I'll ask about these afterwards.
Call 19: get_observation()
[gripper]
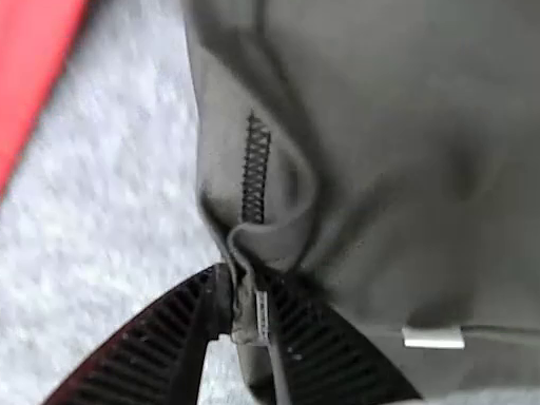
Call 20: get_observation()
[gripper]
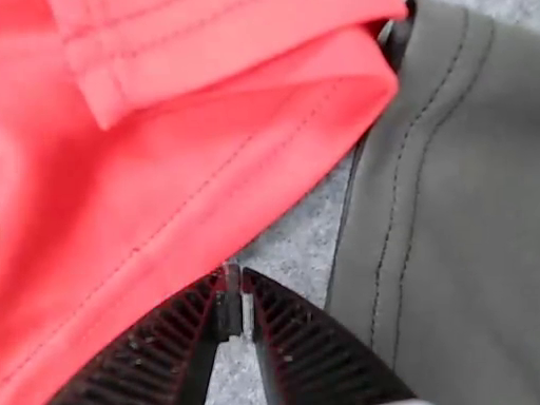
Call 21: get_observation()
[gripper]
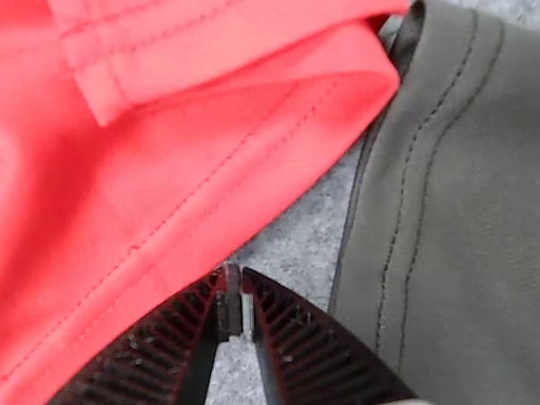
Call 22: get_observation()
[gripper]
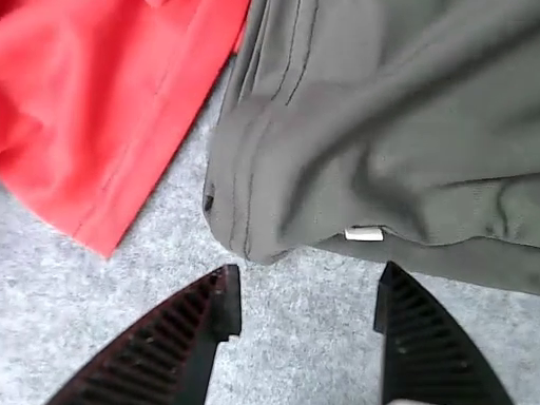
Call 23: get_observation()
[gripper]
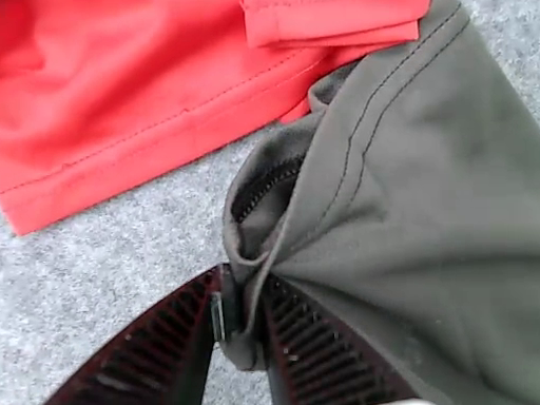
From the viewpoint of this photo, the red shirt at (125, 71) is 151 millimetres away.
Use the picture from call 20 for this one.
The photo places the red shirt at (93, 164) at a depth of 116 millimetres.
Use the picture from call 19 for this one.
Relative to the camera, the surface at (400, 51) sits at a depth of 120 millimetres.
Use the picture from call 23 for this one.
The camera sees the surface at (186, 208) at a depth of 190 millimetres.
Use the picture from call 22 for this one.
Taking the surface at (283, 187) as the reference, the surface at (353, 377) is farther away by 64 millimetres.
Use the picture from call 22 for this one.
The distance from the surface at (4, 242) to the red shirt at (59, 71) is 97 millimetres.
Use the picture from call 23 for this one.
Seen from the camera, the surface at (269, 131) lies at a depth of 183 millimetres.
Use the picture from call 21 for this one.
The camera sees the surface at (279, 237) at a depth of 129 millimetres.
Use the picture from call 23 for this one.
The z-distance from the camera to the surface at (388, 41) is 153 millimetres.
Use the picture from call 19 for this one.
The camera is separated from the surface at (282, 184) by 132 millimetres.
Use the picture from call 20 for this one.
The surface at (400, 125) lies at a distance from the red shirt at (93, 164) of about 78 millimetres.
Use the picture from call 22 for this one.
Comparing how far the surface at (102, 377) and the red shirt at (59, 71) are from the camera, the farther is the red shirt at (59, 71).
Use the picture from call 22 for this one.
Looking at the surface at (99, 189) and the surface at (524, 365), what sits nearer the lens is the surface at (99, 189).
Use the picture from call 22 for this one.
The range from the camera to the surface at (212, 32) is 174 millimetres.
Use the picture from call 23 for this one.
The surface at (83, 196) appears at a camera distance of 174 millimetres.
